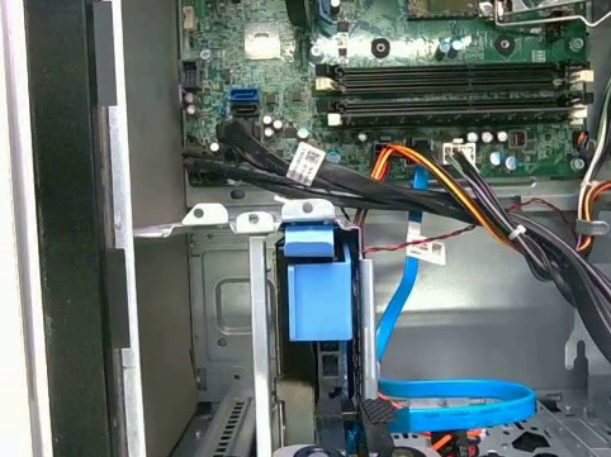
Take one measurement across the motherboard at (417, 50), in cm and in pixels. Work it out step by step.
Actual span ≈ 24.4 cm
Opposite edges: (181, 50), (586, 50)
Span in pixels = 586 - 181 = 405 px
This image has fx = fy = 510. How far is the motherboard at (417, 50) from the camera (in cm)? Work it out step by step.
Depth = focal length · actual span / span in pixels = 510 · 24.4 / 405 = 30.7 cm
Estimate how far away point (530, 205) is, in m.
0.314
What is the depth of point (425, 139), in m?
0.279
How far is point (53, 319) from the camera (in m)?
0.152
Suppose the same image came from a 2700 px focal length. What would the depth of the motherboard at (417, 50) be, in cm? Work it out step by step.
Depth = focal length · actual span / span in pixels = 2700 · 24.4 / 405 = 162.7 cm
